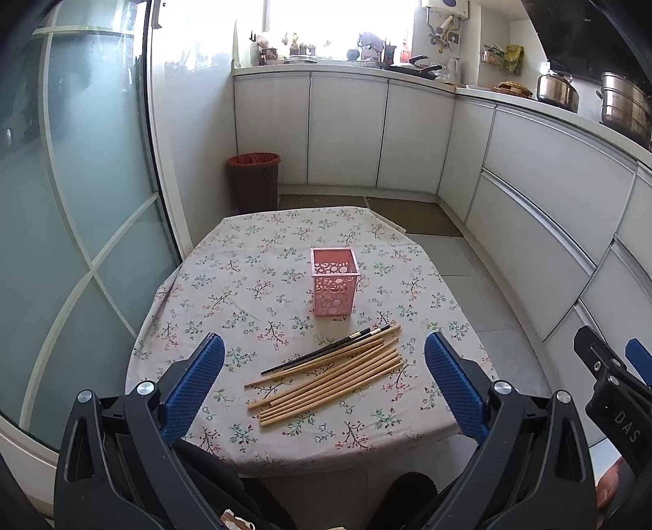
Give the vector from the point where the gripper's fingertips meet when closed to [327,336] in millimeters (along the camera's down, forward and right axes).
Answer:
(76, 257, 1)

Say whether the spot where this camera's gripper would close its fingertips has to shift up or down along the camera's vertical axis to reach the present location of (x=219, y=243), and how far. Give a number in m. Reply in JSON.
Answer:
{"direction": "up", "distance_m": 0.091}

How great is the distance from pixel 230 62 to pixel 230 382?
1396 millimetres

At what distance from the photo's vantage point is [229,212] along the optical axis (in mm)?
1252

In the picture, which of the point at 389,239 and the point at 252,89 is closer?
the point at 389,239

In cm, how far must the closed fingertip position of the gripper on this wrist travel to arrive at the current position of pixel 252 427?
23.5

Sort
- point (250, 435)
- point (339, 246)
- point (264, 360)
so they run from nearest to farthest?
point (250, 435), point (264, 360), point (339, 246)

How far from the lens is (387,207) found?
1.39 meters

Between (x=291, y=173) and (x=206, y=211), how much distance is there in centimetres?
56.9

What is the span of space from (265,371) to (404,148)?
133.1 centimetres

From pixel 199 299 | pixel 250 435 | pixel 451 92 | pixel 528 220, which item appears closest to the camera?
pixel 250 435

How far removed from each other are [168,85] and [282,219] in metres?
0.59

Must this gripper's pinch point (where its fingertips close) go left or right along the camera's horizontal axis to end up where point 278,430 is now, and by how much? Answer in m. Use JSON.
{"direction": "left", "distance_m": 0.061}

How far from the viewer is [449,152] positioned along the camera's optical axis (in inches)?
47.89

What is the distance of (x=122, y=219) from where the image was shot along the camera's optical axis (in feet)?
1.20

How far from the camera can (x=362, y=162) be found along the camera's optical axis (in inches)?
51.86

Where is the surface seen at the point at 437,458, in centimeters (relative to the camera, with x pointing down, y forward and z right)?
(45.1, 41.9, 26.1)

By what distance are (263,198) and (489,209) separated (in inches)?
41.67

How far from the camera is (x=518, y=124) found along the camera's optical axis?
62.1 cm

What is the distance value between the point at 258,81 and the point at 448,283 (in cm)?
132.0

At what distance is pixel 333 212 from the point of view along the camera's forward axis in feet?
2.28

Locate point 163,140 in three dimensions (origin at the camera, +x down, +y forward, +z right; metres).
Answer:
(-0.295, 0.444, -0.382)

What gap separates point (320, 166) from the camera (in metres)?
1.33

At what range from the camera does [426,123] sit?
3.759ft

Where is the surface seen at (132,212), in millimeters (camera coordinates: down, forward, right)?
(-112, 397, -400)

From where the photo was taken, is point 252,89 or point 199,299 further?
point 252,89

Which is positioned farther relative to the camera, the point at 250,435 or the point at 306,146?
the point at 306,146
